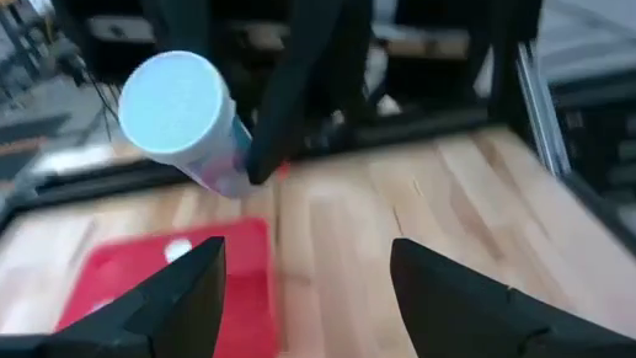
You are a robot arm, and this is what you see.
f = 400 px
> Quick one: depth of the red bin? No need to be exact.
38 centimeters
> Quick one: depth of the bottle? No need to be exact.
9 centimeters
> how far away is the red bin located at (x=244, y=298) from the bottle located at (x=180, y=116)
No need to be exact.
32 centimeters
> How much length does the bottle have? No need to be exact.
4 centimeters
